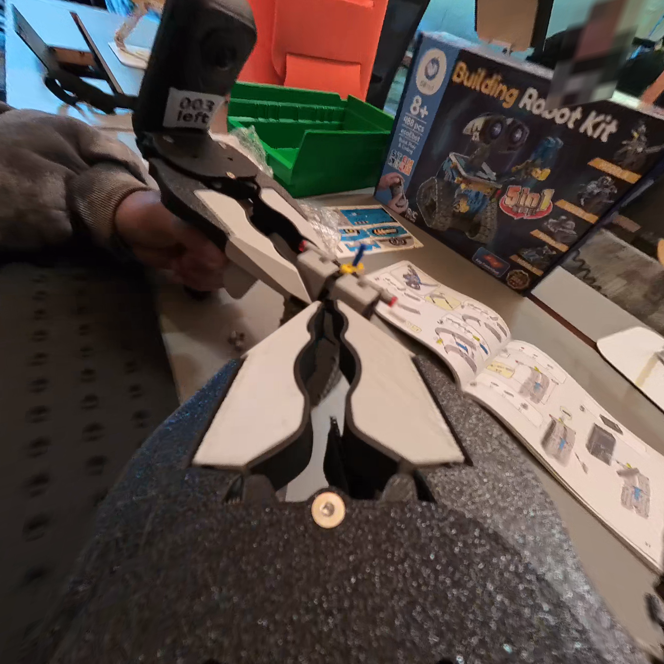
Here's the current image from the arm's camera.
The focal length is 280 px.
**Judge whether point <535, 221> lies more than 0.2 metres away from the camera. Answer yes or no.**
Yes

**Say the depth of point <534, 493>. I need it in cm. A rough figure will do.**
6 centimetres

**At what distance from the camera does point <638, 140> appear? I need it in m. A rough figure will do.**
0.28 metres

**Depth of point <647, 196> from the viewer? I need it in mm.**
320 millimetres

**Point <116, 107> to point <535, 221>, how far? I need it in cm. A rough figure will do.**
74 centimetres

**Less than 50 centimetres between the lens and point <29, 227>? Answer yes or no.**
Yes

